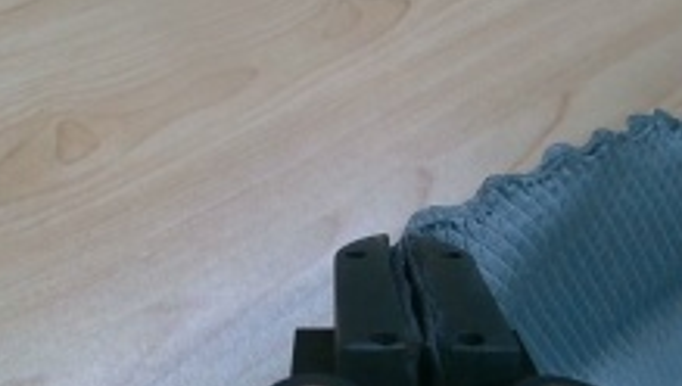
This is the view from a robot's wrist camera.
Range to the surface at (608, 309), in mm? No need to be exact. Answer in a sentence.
Measured from the camera, the surface at (608, 309) is 152 mm away.
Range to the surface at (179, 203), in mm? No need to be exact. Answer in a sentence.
Measured from the camera, the surface at (179, 203) is 178 mm away.
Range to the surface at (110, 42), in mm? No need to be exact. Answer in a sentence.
Measured from the camera, the surface at (110, 42) is 209 mm away.
